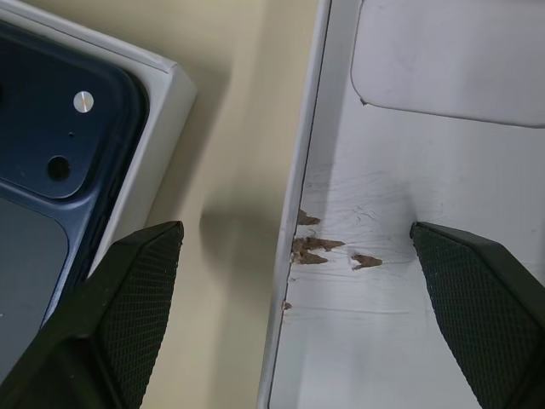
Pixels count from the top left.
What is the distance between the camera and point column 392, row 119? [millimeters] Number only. 103
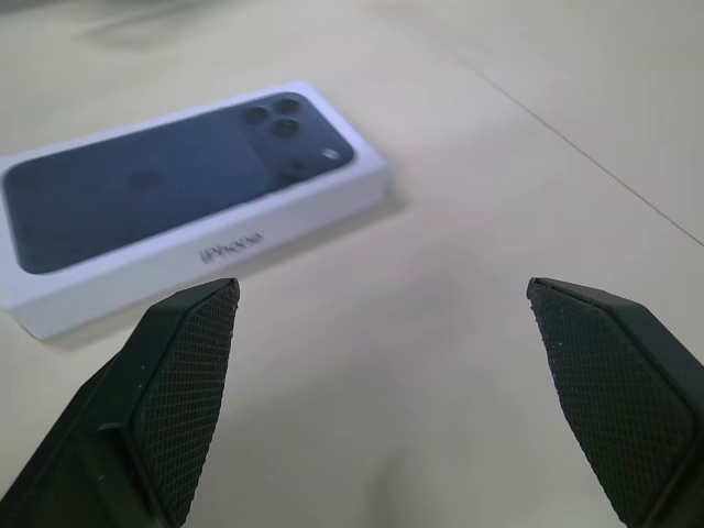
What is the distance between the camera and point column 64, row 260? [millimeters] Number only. 179
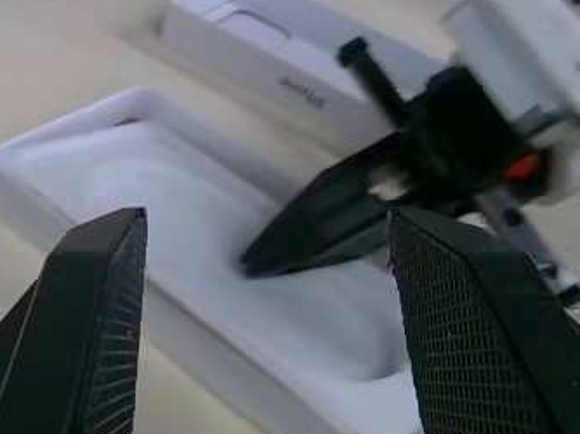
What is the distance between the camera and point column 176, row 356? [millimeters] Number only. 211
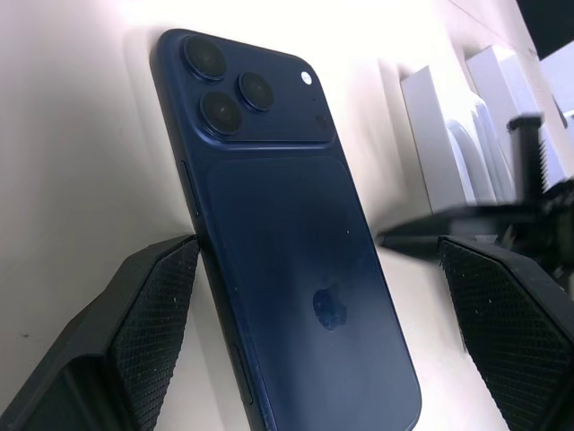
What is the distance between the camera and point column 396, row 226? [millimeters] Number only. 158
